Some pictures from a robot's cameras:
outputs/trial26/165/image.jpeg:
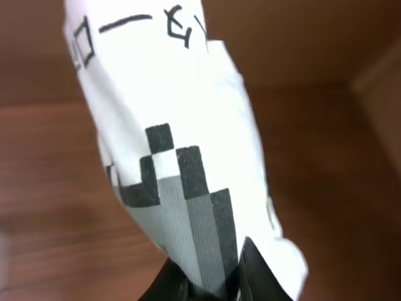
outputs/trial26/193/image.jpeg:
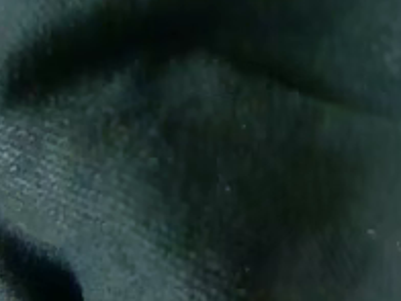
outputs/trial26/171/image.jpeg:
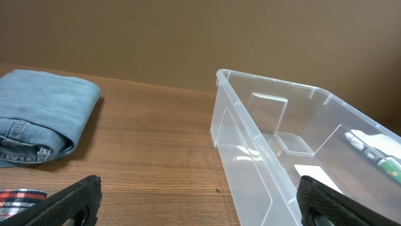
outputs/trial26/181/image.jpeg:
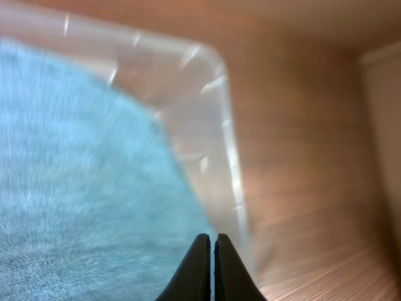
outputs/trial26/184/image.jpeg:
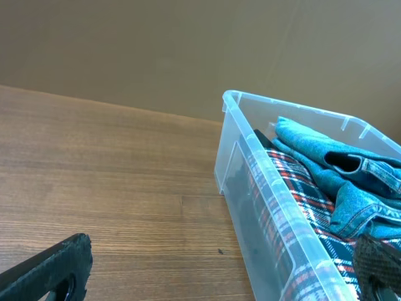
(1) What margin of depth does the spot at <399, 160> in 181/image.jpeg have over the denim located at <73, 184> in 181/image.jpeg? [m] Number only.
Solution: 0.460
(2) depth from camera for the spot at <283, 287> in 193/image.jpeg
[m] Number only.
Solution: 0.065
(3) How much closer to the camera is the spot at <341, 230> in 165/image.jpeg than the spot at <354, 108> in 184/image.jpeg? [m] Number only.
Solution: 0.221
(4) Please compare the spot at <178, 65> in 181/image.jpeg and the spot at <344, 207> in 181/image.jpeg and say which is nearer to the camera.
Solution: spot at <178, 65> in 181/image.jpeg
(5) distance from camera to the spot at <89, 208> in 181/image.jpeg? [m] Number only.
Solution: 0.195
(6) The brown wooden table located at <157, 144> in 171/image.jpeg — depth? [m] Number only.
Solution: 0.378
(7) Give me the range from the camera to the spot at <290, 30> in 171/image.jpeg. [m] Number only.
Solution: 0.559
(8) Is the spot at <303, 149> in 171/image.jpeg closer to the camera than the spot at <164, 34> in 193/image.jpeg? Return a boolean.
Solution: False
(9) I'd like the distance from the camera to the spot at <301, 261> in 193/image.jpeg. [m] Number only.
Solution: 0.068
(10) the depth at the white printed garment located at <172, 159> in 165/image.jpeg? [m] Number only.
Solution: 0.067
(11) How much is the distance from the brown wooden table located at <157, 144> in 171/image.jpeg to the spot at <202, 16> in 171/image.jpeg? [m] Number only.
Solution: 0.342
